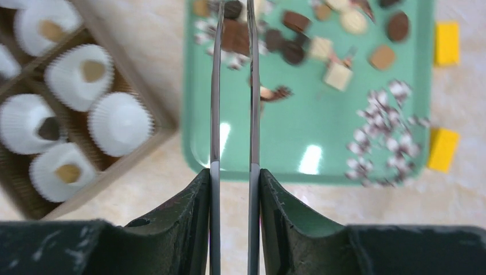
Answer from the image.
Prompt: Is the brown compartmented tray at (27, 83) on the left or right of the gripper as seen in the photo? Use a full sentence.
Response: Measured against the claw, the brown compartmented tray at (27, 83) lies left.

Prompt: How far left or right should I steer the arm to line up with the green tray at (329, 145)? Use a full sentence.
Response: To line the gripper up with the green tray at (329, 145), it needs to move 11.7 cm to the right.

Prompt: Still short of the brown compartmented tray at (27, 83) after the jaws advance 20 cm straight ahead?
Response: no

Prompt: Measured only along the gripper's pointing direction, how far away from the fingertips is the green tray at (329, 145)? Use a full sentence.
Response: The fingertips would draw level with the green tray at (329, 145) after a forward move of 12.1 cm.

